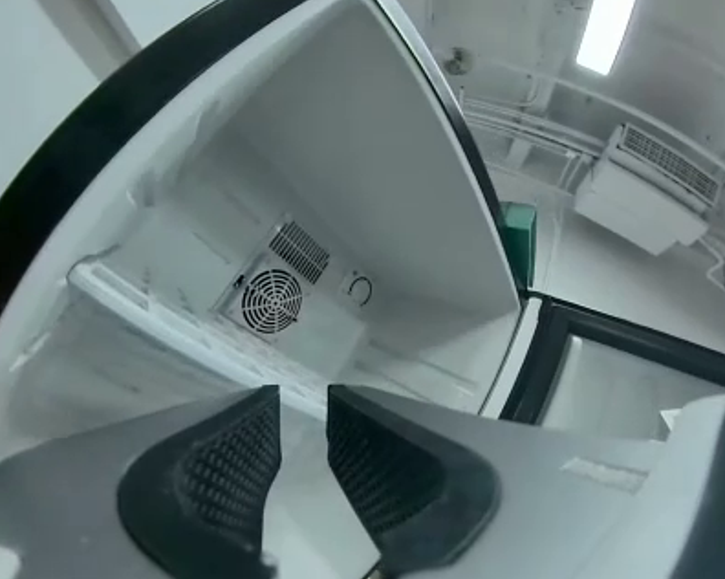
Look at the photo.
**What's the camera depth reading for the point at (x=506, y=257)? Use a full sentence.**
The point at (x=506, y=257) is at a depth of 269 millimetres.

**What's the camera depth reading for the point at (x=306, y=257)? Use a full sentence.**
The point at (x=306, y=257) is at a depth of 346 millimetres.

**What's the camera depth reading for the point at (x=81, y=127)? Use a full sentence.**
The point at (x=81, y=127) is at a depth of 45 millimetres.

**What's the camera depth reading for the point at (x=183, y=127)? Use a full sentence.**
The point at (x=183, y=127) is at a depth of 72 millimetres.

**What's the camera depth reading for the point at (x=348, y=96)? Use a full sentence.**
The point at (x=348, y=96) is at a depth of 165 millimetres.

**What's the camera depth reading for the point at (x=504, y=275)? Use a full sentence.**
The point at (x=504, y=275) is at a depth of 287 millimetres.

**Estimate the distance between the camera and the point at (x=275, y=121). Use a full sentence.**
The point at (x=275, y=121) has a depth from the camera of 210 millimetres.

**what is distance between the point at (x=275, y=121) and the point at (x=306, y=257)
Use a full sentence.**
A string stretched from the point at (x=275, y=121) to the point at (x=306, y=257) would measure 174 millimetres.

